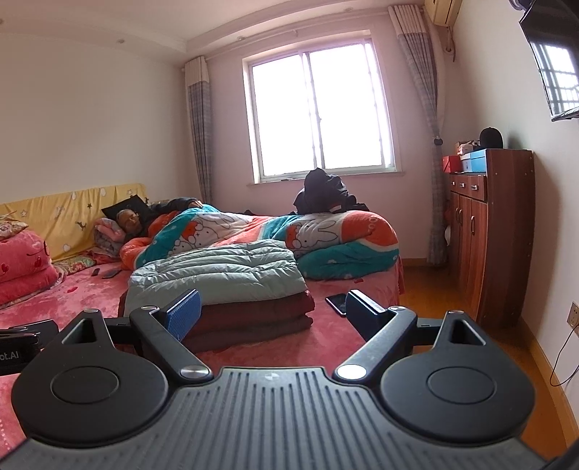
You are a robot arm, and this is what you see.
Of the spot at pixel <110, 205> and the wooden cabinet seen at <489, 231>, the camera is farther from the spot at pixel <110, 205>.
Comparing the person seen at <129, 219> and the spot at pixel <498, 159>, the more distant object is the person seen at <129, 219>.
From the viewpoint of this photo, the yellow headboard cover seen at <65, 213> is 141 cm away.
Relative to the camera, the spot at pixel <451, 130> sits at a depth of 164 cm.
